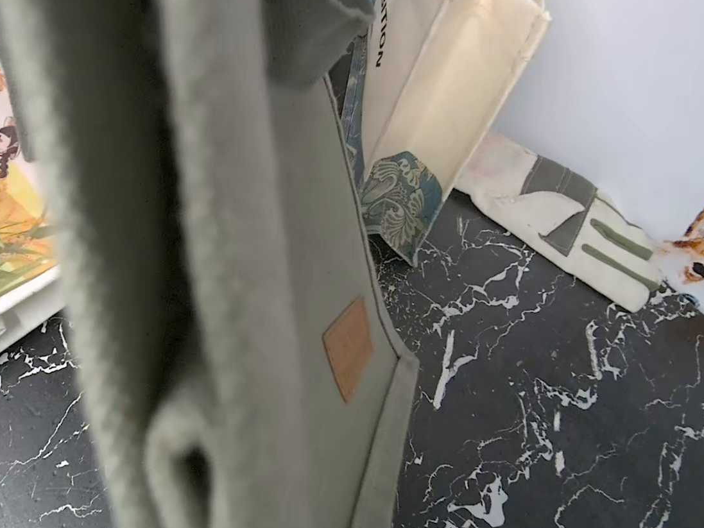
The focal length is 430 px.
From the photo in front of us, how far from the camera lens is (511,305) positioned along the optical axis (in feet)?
1.637

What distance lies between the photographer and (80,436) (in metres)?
0.297

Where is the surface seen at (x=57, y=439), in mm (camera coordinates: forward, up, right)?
(291, -128, -229)

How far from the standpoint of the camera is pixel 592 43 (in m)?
0.546

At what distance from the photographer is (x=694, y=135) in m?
0.536

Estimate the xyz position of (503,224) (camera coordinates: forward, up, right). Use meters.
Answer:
(0.549, 0.041, 0.165)

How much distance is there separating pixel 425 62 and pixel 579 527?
37.5 centimetres

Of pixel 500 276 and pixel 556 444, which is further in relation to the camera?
pixel 500 276

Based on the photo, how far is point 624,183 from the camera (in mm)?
597

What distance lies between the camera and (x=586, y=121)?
23.14 inches

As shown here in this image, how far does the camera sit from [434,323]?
18.02 inches

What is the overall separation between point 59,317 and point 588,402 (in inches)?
19.81

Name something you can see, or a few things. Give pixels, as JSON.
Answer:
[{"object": "bag", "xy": [235, 237]}]

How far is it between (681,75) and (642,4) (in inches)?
3.03

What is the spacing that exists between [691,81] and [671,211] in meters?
0.133

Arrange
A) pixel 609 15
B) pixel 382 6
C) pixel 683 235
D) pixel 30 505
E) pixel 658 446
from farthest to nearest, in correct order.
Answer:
pixel 683 235, pixel 609 15, pixel 658 446, pixel 382 6, pixel 30 505

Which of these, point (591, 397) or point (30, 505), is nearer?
point (30, 505)

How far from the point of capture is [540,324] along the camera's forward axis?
0.498m
